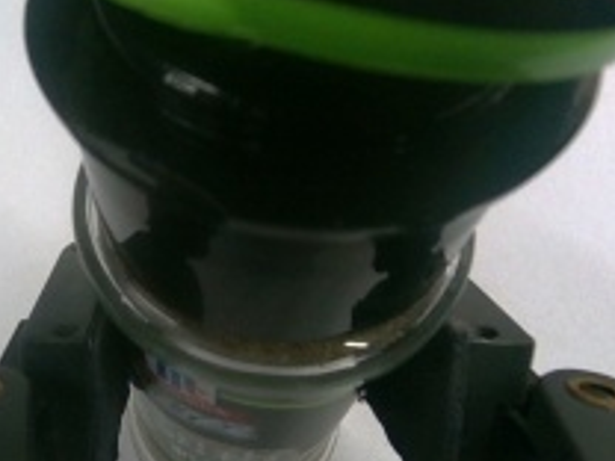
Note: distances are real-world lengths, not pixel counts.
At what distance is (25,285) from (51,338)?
8.3 centimetres

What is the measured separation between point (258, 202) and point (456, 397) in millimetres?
43

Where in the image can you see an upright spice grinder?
(303, 190)

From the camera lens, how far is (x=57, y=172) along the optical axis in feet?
0.520

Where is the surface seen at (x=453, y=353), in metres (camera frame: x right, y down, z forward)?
(0.016, 0.014, 0.075)

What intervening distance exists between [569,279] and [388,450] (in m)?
0.063

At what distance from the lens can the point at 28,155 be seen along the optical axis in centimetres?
16.0

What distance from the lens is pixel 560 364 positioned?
151 millimetres

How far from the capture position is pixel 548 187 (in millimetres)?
179

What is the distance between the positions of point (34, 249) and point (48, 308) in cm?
8.2

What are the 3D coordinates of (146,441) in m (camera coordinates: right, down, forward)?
(-0.026, 0.035, 0.101)

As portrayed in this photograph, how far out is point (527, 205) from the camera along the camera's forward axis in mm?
175

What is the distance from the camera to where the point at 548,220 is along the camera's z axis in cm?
17.4

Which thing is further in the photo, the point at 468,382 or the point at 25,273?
the point at 25,273

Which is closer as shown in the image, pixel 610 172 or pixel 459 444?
pixel 459 444

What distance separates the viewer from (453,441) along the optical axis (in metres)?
0.076

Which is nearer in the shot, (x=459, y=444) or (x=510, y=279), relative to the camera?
(x=459, y=444)

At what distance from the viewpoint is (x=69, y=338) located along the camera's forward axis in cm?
6.6
